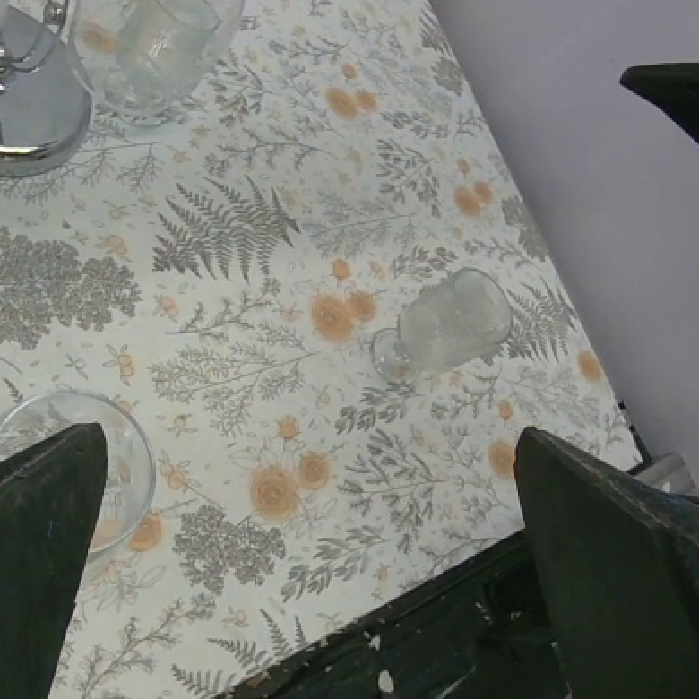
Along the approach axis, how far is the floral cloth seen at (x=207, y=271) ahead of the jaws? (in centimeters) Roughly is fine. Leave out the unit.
33
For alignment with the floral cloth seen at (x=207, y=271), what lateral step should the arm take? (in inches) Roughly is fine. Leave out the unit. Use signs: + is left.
+4
